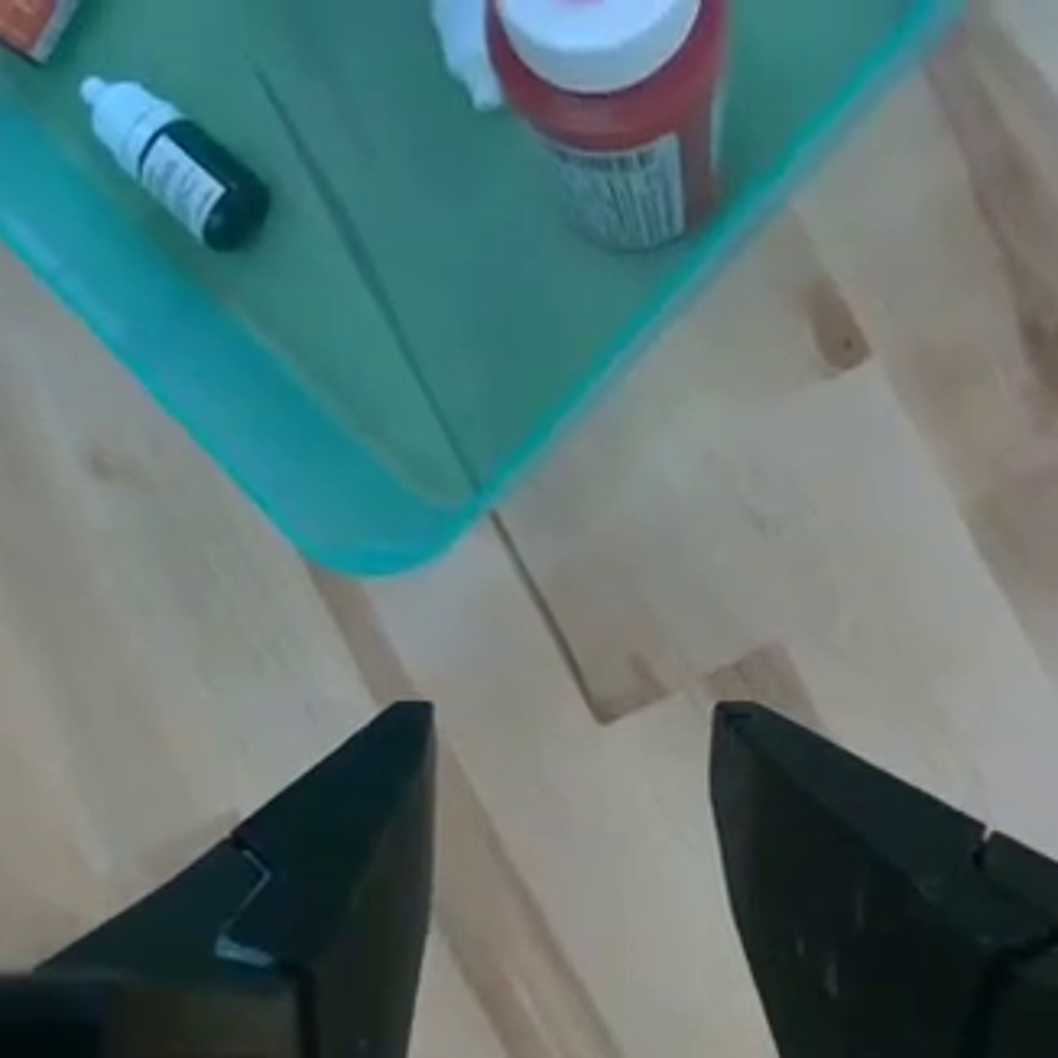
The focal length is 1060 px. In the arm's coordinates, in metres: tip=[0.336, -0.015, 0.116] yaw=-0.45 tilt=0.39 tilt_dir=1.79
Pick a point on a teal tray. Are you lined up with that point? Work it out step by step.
Teal tray: at (407, 517)
Going straight down, the gripper lands at: (688, 637)
Gap right in the picture ≈ -0.062 m
Gap up in the picture ≈ 0.025 m
Picture right, in the arm's axes = (cos(yaw), sin(yaw)) = (cos(-0.45), sin(-0.45)) = (0.900, -0.435)
Picture up, in the arm's axes = (-sin(yaw), cos(yaw)) = (0.435, 0.900)
Move = gap right × picture right + gap up × picture up = -0.062 × (0.900, -0.435) + 0.025 × (0.435, 0.900) = (-0.045, 0.049) m
New position = tip + move = (0.336, -0.015) + (-0.045, 0.049) = (0.291, 0.034) m
Distance to move = √((-0.045)² + 0.049²) = 0.067 m
Lined up (within 0.02 m)? 0.067 ≥ 0.02, so no
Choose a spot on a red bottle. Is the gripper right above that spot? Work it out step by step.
Red bottle: at (605, 95)
Going straight down, the gripper lands at: (688, 637)
Gap right in the picture ≈ -0.006 m
Gap up in the picture ≈ 0.083 m
Picture right, in the arm's axes = (cos(yaw), sin(yaw)) = (cos(-0.45), sin(-0.45)) = (0.900, -0.435)
Picture up, in the arm's axes = (-sin(yaw), cos(yaw)) = (0.435, 0.900)
Move = gap right × picture right + gap up × picture up = -0.006 × (0.900, -0.435) + 0.083 × (0.435, 0.900) = (0.031, 0.077) m
New position = tip + move = (0.336, -0.015) + (0.031, 0.077) = (0.367, 0.062) m
Distance to move = √(0.031² + 0.077²) = 0.083 m
Lined up (within 0.02 m)? 0.083 ≥ 0.02, so no
